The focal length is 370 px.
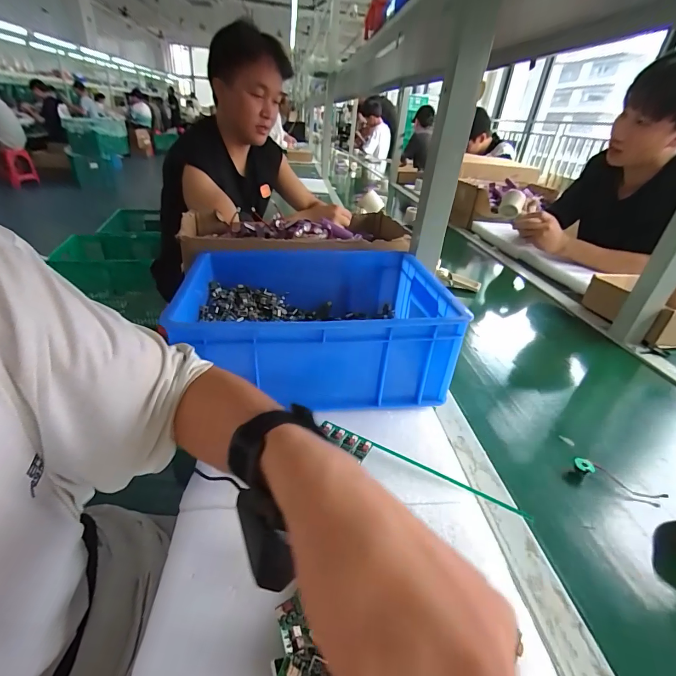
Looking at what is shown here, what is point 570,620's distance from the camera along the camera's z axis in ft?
0.975

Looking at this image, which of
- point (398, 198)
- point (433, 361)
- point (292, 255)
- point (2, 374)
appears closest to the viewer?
point (2, 374)

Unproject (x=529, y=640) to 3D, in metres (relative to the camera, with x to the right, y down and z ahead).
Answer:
(0.133, 0.212, 0.251)

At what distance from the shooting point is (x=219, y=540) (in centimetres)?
29.3

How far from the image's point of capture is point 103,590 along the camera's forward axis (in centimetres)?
34.0

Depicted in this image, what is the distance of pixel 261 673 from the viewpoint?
218mm

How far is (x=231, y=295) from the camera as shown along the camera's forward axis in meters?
0.551

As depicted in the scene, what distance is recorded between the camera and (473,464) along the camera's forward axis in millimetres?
432

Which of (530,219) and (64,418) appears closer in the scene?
(64,418)

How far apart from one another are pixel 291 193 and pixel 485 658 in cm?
131.4

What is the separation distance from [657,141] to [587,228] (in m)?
0.405

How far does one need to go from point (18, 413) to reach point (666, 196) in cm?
154.5

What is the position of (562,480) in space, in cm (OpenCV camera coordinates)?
(26.4, 17.0, 43.9)

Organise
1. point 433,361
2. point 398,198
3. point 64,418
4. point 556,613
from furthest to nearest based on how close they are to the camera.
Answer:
point 398,198 → point 433,361 → point 556,613 → point 64,418

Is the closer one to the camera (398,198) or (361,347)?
(361,347)

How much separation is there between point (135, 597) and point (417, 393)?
1.260 feet

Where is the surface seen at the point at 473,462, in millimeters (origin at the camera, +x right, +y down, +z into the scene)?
(159, 149, 434)

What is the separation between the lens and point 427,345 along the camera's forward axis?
1.380 ft

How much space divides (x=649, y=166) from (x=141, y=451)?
1331 mm

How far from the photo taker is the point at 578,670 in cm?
26.7

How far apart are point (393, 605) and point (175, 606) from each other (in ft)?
0.718

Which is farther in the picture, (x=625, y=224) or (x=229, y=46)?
(x=625, y=224)

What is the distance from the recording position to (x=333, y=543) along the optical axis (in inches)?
5.62
